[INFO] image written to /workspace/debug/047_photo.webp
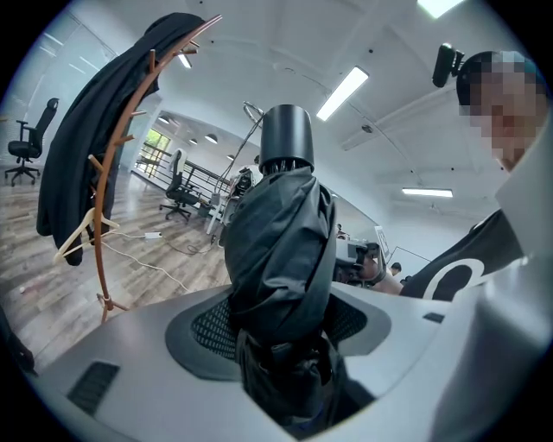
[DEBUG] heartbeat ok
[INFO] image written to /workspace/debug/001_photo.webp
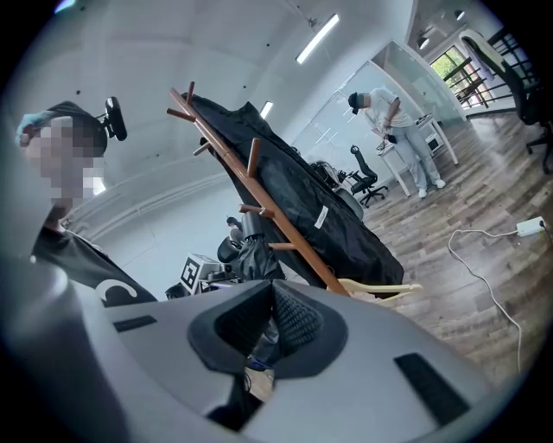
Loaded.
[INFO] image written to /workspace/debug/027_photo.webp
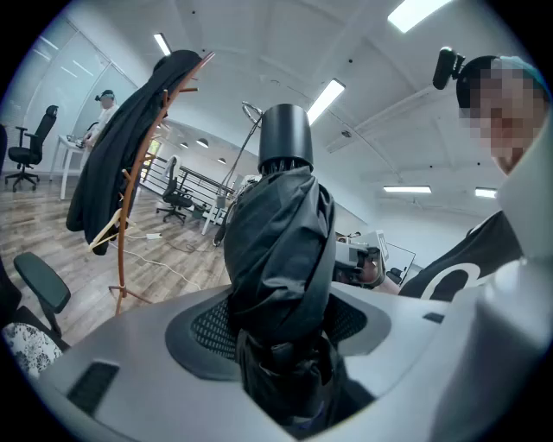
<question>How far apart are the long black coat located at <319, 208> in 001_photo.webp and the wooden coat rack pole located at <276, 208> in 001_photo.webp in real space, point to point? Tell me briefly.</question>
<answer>Roughly 10.1 centimetres.</answer>
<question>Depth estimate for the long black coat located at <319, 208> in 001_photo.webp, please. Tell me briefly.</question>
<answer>Estimated at 29.0 centimetres.</answer>
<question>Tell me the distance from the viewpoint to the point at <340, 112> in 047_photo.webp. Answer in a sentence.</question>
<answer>The camera is 218.9 centimetres from the point at <340, 112> in 047_photo.webp.</answer>
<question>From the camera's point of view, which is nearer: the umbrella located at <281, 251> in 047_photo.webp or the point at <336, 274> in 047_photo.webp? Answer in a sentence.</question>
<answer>The umbrella located at <281, 251> in 047_photo.webp is closest.</answer>
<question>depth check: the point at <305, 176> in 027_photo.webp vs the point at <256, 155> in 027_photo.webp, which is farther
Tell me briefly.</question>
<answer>The point at <256, 155> in 027_photo.webp, by depth.</answer>
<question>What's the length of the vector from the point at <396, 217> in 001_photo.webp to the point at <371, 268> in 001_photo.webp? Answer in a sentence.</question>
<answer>They're about 184.1 centimetres apart.</answer>
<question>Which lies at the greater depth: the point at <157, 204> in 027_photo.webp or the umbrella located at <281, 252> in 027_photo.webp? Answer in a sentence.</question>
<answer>The point at <157, 204> in 027_photo.webp is deeper.</answer>
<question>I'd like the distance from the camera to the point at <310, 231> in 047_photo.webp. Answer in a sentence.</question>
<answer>That's 8.1 centimetres.</answer>
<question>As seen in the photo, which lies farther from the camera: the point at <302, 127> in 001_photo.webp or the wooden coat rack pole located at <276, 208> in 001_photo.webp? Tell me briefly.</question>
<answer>The point at <302, 127> in 001_photo.webp, by depth.</answer>
